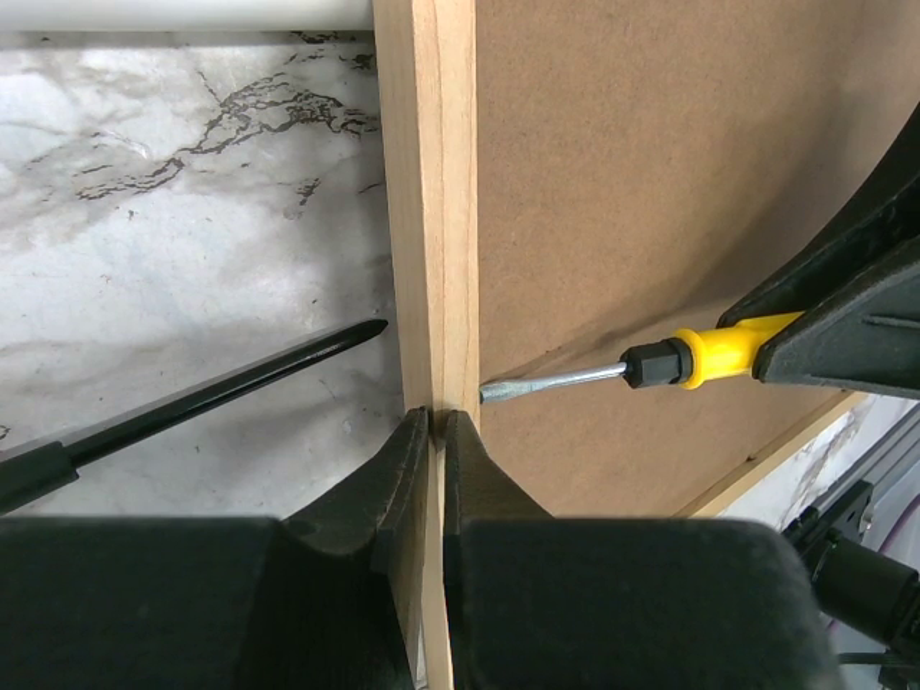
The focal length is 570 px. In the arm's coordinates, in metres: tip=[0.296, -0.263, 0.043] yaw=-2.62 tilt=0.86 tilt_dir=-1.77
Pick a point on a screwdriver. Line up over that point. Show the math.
Screwdriver: pixel (692, 358)
Spot straight below the gripper: (439, 423)
Offset right in the picture ≈ 0.079 m
Offset up in the picture ≈ 0.009 m
Picture right, in the arm's axes = (cos(yaw), sin(yaw)) = (cos(-2.62), sin(-2.62)) = (-0.867, -0.498)
Picture up, in the arm's axes = (-sin(yaw), cos(yaw)) = (0.498, -0.867)
Move = offset right * picture right + offset up * picture up = 0.079 * (-0.867, -0.498) + 0.009 * (0.498, -0.867) = (-0.064, -0.047) m
Target = tip + move = (0.296, -0.263) + (-0.064, -0.047) = (0.232, -0.310) m
Length of the move = sqrt((-0.064)^2 + (-0.047)^2) = 0.079 m
Already lined up (within 0.02 m)? 0.079 >= 0.02, so no
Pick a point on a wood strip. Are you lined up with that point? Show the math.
Wood strip: pixel (426, 36)
Spot straight below the gripper: (439, 423)
Offset right in the picture ≈ -0.010 m
Offset up in the picture ≈ 0.089 m
Picture right, in the arm's axes = (cos(yaw), sin(yaw)) = (cos(-2.62), sin(-2.62)) = (-0.867, -0.498)
Picture up, in the arm's axes = (-sin(yaw), cos(yaw)) = (0.498, -0.867)
Move = offset right * picture right + offset up * picture up = -0.010 * (-0.867, -0.498) + 0.089 * (0.498, -0.867) = (0.053, -0.072) m
Target = tip + move = (0.296, -0.263) + (0.053, -0.072) = (0.349, -0.335) m
Length of the move = sqrt(0.053^2 + (-0.072)^2) = 0.089 m
Lined up (within 0.02 m)? 0.089 >= 0.02, so no
